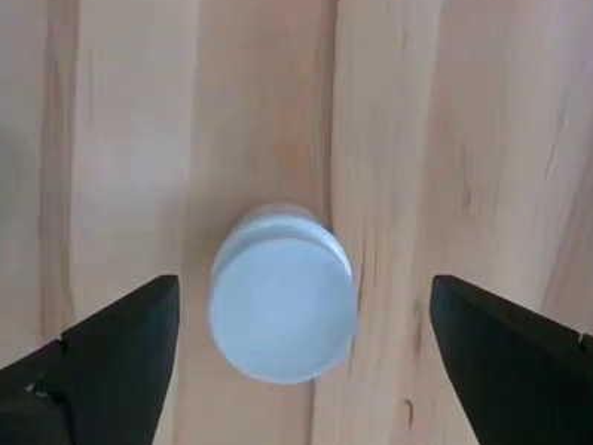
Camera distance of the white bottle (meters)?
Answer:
~0.11 m.
